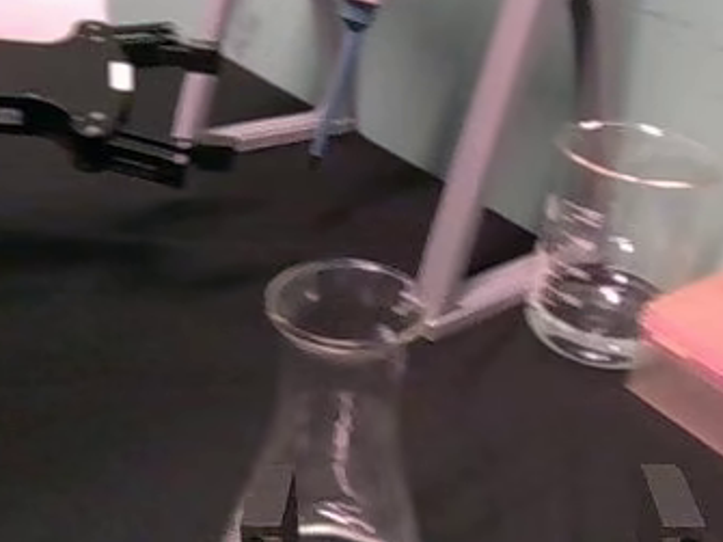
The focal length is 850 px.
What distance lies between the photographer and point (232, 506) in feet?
1.200

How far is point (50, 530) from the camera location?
349 mm

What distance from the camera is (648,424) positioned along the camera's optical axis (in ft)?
1.420

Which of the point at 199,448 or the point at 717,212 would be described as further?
the point at 717,212

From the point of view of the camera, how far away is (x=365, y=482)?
239 mm

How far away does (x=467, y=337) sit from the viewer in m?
0.488

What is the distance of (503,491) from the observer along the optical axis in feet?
1.262

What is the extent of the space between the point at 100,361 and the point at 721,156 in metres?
0.361

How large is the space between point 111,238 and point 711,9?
0.387m

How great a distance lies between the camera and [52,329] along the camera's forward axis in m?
0.462

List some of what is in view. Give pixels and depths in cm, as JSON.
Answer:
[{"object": "flask", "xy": [326, 499], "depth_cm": 23.8}]

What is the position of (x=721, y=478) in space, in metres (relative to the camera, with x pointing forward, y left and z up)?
(0.401, -0.173, -0.100)

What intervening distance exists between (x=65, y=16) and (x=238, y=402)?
0.877 meters

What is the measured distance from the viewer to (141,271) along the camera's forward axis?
20.42 inches

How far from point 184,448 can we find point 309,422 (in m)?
0.180

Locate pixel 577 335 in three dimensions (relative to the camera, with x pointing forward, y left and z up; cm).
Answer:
(46.7, -12.0, -3.6)

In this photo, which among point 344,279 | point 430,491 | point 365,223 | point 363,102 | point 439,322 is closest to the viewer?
point 344,279
